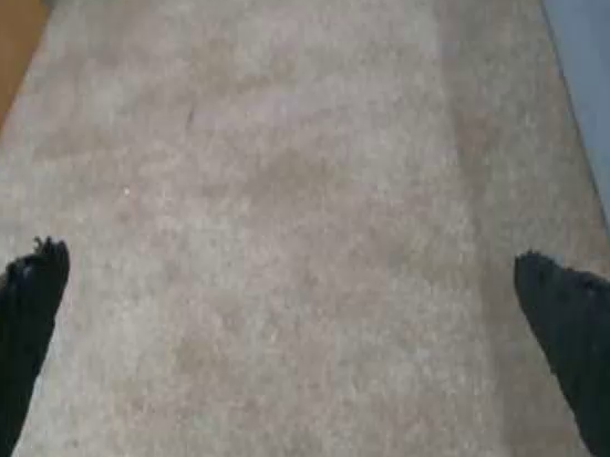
### What's the distance between pixel (168, 344) and pixel (548, 188)? In cm, please.
My estimate is 41.8 cm.

### Tell me the distance between the camera and pixel (548, 188). In cm, please.
The camera is 59.1 cm from pixel (548, 188).

### closer one? pixel (406, 405) / pixel (353, 177)
Pixel (406, 405).

### Compared with pixel (388, 123), is pixel (168, 344) closer to the camera? Answer yes or no.
Yes.

